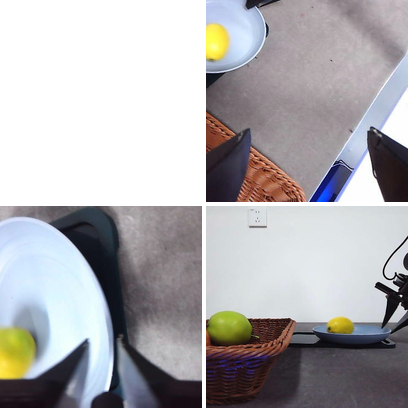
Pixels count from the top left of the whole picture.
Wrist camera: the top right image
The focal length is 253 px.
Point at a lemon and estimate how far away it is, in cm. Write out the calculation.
Position in the image: (212, 42)
Opposite edges: (212, 23), (212, 61)
Size in pixels = 61 - 23 = 38 px
Actual size ≈ 7.5 cm
Distance from the camera = focal length * actual size / size in pixels = 253 * 7.5 / 38 = 49.9 cm
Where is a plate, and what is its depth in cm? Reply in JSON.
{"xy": [239, 18], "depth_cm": 56.6}
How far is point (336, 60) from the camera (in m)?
0.582
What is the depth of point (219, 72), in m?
0.478
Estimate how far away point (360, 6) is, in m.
0.664
